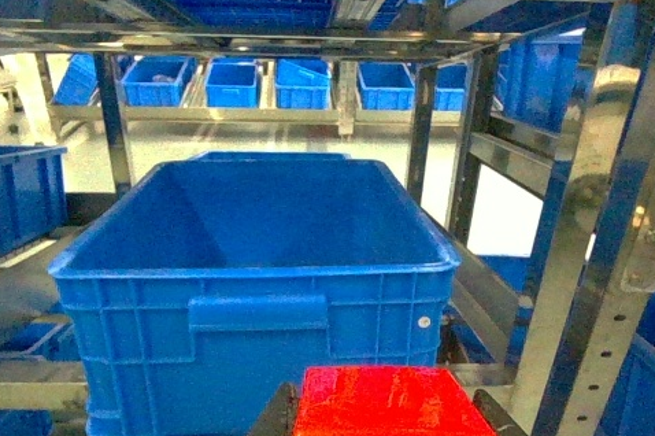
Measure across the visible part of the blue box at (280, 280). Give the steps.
True size: about 31.9 cm
Edges: (76, 329), (445, 241)
Apparent size = sqrt((445 - 76)^2 + (329 - 241)^2) = 379 px
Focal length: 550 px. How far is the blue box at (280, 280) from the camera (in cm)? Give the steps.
Depth = focal length * true size / apparent size = 550 * 31.9 / 379 = 46.3 cm
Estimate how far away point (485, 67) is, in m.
1.08
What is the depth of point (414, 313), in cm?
45.2
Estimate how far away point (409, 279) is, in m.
0.44
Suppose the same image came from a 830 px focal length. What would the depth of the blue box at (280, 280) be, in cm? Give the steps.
Depth = focal length * true size / apparent size = 830 * 31.9 / 379 = 69.9 cm
